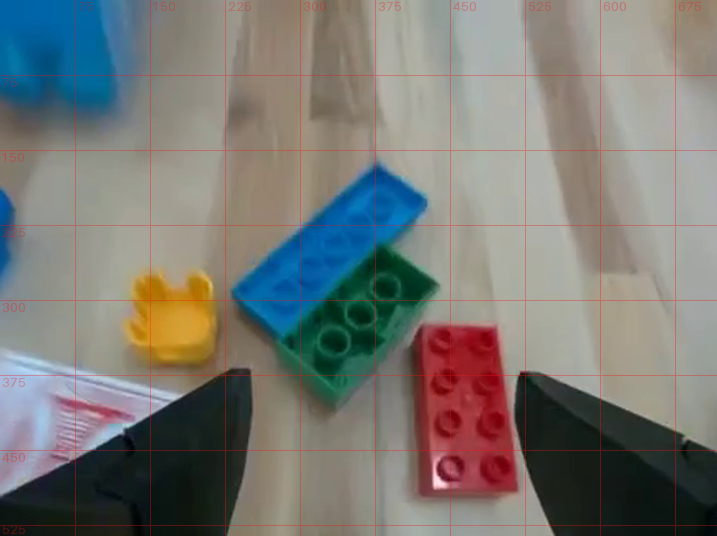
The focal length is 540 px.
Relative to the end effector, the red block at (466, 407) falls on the right.
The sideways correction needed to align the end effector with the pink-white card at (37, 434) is 11.3cm left.
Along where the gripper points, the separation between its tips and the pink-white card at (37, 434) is 6.0cm.
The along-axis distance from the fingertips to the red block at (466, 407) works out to 7.9cm.
